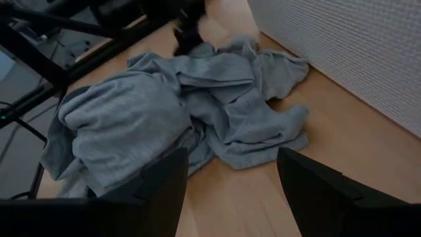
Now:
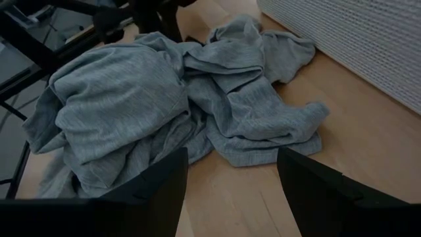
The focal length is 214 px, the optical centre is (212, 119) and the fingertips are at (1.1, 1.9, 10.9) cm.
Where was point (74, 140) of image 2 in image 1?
[94, 167]
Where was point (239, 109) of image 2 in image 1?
[235, 119]
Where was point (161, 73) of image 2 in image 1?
[163, 98]
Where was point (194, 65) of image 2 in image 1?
[189, 82]
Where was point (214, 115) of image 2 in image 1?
[214, 125]
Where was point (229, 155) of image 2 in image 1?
[230, 159]
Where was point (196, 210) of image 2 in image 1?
[202, 218]
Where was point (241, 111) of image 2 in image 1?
[238, 120]
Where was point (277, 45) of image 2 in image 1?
[274, 64]
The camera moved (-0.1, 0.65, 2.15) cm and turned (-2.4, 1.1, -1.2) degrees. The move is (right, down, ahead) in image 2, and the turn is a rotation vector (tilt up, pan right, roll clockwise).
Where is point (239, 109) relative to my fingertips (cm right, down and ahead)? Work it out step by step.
In image 1: (235, 119)
Lens distortion: small
Without the rotation = (235, 119) rotated by (2.4, -1.1, 1.2) degrees = (231, 110)
Parallax in x = 231 - 239 = -8 px, too small to triangulate
Estimated depth ~ 20.4 cm
Right of the camera = (x - centre x) * depth / focal length = (239 - 212) * 20.4 / 214 = 2.6 cm
Down from the camera = (y - centre y) * depth / focal length = (109 - 119) * 20.4 / 214 = -1.0 cm
From the fingertips = (right, down, depth) - fingertips = (2.6, -1.0, 20.4) - (1.1, 1.9, 10.9) = (1.5, -2.9, 9.5) cm
Is that point where the fingertips would close? no
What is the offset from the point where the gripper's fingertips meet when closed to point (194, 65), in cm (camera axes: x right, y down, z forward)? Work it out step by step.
In image 1: (189, 82)
Lens distortion: small
Without the rotation = (189, 82) rotated by (2.4, -1.1, 1.2) degrees = (186, 72)
Parallax in x = 186 - 194 = -8 px, too small to triangulate
Estimated depth ~ 21.9 cm
Right of the camera = (x - centre x) * depth / focal length = (194 - 212) * 21.9 / 214 = -1.8 cm
Down from the camera = (y - centre y) * depth / focal length = (65 - 119) * 21.9 / 214 = -5.5 cm
From the fingertips = (right, down, depth) - fingertips = (-1.8, -5.5, 21.9) - (1.1, 1.9, 10.9) = (-2.9, -7.4, 11.0) cm
Is that point where the fingertips would close? no
